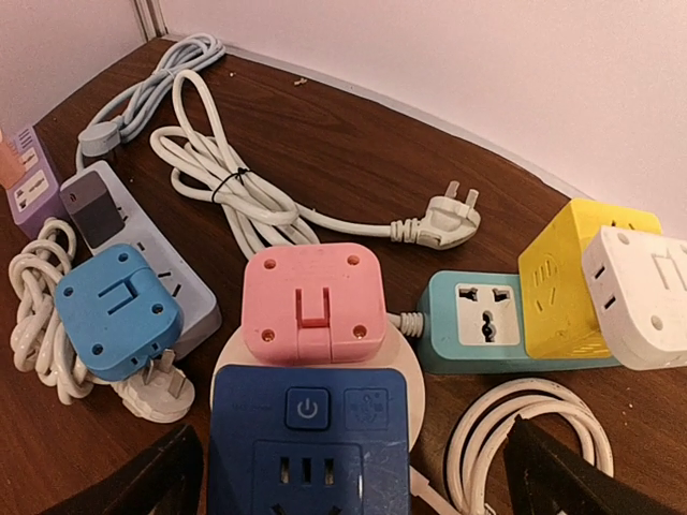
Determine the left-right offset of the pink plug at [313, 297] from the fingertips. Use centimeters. 1.8 left
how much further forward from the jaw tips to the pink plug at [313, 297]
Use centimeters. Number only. 7.9
